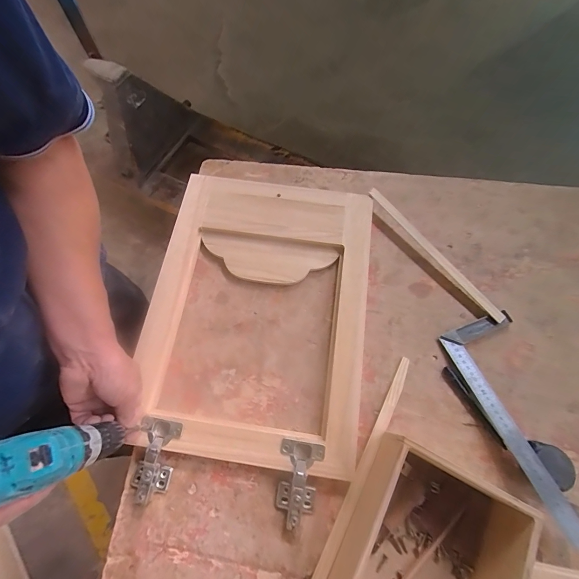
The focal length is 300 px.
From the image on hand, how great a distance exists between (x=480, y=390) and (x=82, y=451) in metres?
0.53

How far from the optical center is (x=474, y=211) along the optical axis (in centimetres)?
59.9

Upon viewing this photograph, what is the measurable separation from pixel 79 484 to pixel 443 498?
1.27 m

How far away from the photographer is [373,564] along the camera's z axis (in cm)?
39.5

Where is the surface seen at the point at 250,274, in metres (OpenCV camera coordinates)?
(-0.070, -0.026, 0.536)

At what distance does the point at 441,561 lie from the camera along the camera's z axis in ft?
1.29

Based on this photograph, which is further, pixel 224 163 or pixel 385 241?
pixel 224 163

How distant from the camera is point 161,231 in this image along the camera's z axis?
4.906 ft

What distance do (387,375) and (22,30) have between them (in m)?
0.55

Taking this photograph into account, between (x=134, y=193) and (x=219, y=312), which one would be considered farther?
(x=134, y=193)

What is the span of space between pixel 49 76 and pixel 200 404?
0.42 meters

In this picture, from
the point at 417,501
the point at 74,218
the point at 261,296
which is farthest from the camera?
the point at 261,296

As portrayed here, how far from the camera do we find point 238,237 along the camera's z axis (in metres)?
0.56

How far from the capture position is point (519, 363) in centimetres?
49.6

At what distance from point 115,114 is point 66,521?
63.45 inches

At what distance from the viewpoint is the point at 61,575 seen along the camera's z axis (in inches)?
41.77

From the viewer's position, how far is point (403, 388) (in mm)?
480

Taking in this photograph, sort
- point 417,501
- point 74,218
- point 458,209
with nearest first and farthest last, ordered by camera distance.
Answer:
point 74,218
point 417,501
point 458,209

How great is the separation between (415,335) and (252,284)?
29.3 cm

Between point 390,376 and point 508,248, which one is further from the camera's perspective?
point 508,248

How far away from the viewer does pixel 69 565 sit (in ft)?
3.56

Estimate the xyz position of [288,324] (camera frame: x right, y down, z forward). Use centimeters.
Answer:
(-0.2, 6.0, 51.5)

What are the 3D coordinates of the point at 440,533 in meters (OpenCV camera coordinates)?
(0.200, 0.323, 0.402)
